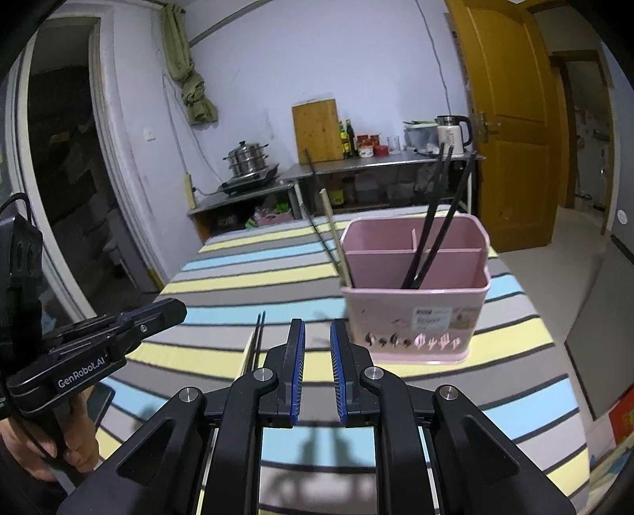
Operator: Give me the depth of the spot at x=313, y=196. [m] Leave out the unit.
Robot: 1.56
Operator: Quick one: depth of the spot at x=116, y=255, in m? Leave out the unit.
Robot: 1.99
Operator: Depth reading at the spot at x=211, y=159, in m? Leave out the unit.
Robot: 1.64
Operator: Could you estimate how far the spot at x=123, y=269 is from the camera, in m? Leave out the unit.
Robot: 2.39
